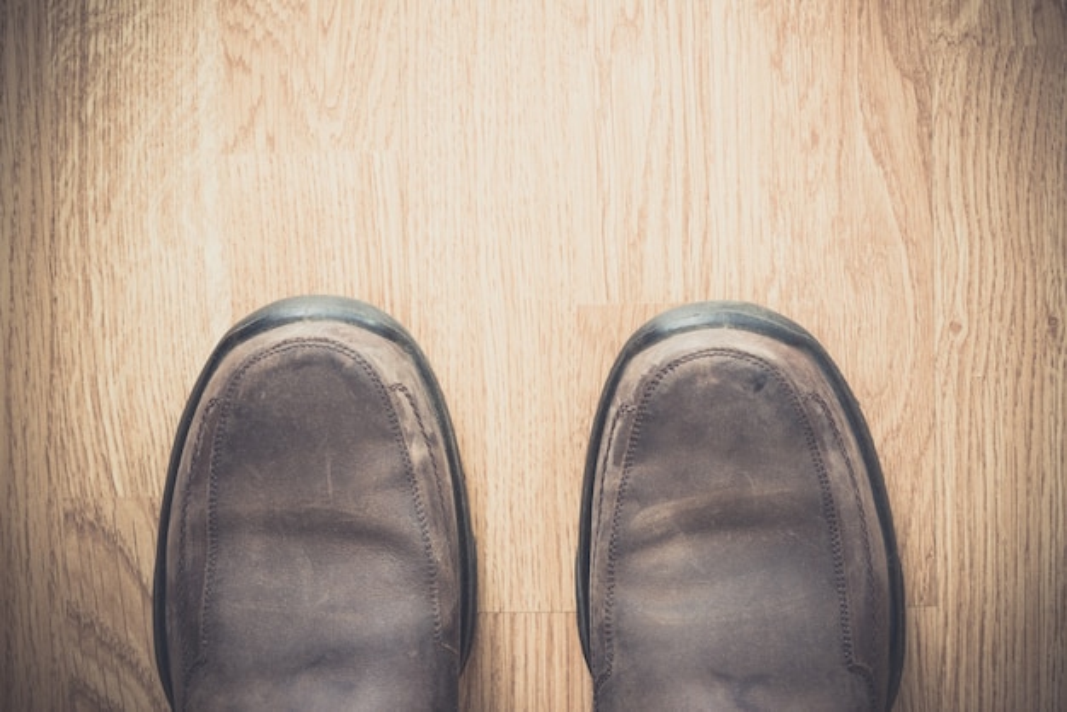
Operator: What's the distance from my viewpoint to the dark shoe outsole at (438, 402)? Tell me briefly.
Robot: That's 41.9 centimetres.
Operator: What's the z-distance of the spot at pixel (1020, 111) from the camera? Tell me briefly.
Robot: That's 42.3 centimetres.
Operator: Depth reading at the spot at pixel (449, 440)? Tell me briefly.
Robot: Maybe 41.9 centimetres.
Operator: Distance of the spot at pixel (305, 462) from the lens? Tell me briefly.
Robot: Close to 40.6 centimetres.
Operator: What is the true 3D distance from the spot at pixel (1020, 111) to the dark shoe outsole at (438, 402)? Tell me briefly.
Robot: Looks like 22.9 centimetres.
Operator: Can you tell how far the spot at pixel (917, 130) is from the camera? Tell me briefly.
Robot: It's 42.3 centimetres away.
